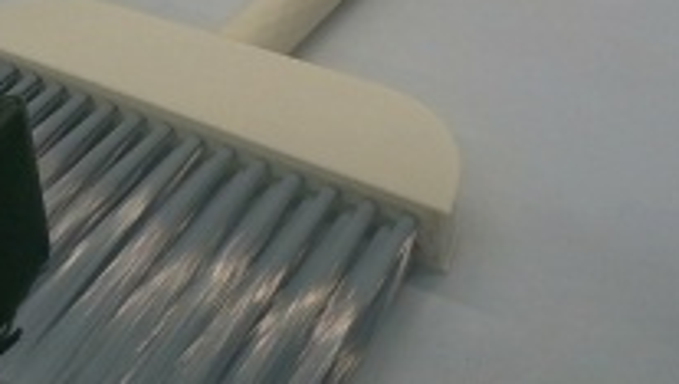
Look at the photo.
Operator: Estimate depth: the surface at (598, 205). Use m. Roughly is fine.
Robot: ~0.17m
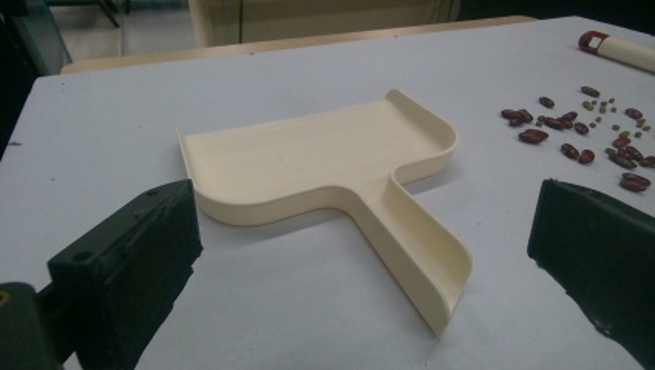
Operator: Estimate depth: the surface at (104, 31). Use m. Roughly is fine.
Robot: ~2.64m
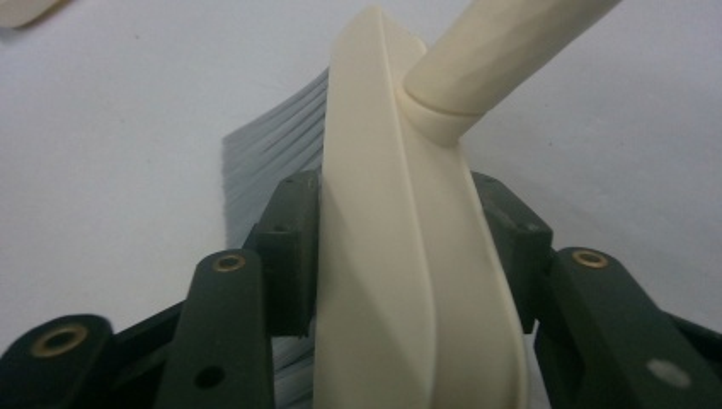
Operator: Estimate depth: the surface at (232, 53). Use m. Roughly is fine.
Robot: ~0.20m
